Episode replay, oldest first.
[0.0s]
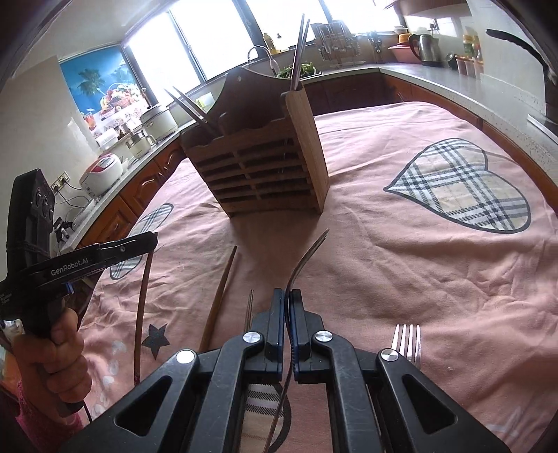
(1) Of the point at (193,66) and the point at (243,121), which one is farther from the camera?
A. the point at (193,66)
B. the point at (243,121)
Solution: A. the point at (193,66)
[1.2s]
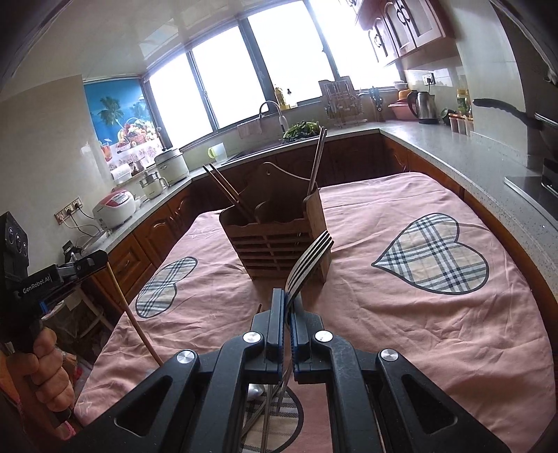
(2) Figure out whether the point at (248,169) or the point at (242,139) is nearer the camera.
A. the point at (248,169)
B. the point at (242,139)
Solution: A. the point at (248,169)
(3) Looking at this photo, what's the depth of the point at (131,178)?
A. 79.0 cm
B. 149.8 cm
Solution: B. 149.8 cm
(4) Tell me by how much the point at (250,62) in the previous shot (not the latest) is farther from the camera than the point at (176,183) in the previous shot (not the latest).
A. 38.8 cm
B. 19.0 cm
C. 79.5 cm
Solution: C. 79.5 cm
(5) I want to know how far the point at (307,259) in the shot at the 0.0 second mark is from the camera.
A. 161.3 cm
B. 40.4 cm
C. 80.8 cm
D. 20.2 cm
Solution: D. 20.2 cm
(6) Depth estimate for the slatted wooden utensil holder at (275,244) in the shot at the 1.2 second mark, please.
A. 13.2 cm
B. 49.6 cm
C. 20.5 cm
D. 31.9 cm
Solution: D. 31.9 cm
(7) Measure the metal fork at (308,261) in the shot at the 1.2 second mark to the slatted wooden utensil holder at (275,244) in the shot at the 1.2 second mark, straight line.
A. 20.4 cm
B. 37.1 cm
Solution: A. 20.4 cm
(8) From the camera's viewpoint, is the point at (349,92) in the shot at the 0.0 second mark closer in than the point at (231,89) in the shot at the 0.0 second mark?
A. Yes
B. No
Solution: B. No
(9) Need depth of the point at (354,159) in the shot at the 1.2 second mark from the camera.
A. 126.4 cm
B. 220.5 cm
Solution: A. 126.4 cm
